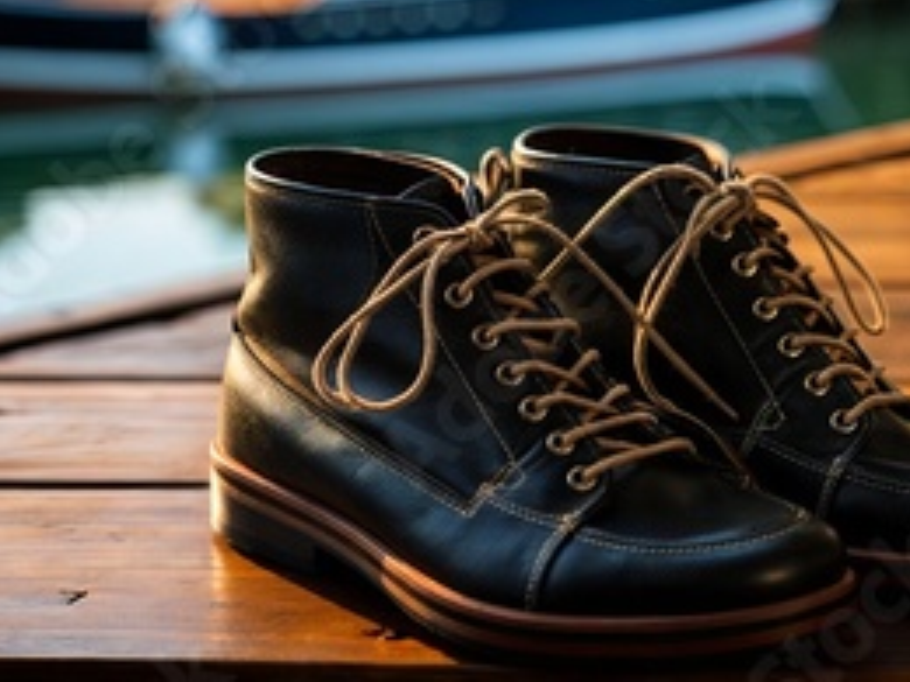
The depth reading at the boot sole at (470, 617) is 1.3 meters.
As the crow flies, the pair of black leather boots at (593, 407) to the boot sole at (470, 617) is 0.1 meters.
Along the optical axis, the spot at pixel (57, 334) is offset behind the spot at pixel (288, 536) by 0.4 meters.
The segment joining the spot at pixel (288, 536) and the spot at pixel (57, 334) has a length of 0.4 meters.
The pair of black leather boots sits 1.3 meters from the camera.
